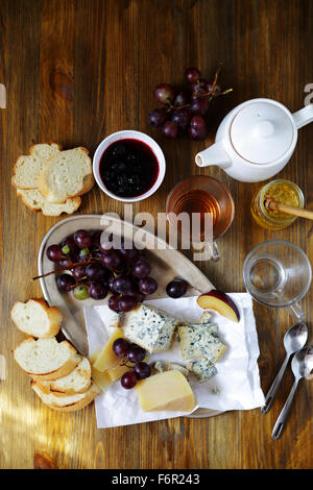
A grasp on the white ceramic bowl requires a jaw opening of about 9.7 cm.
At full length, the metal spoon near (290,347) measures close to 14.1 cm.
The physical length of the bunch of purple grapes near (101,270) comes to roughly 16.0 cm.
Judging by eye, the bread slice near (67,399) is 91.8 cm from the camera.
The estimated distance from the bread slice near (67,399) to the metal spoon near (290,347) is 32.4 cm.
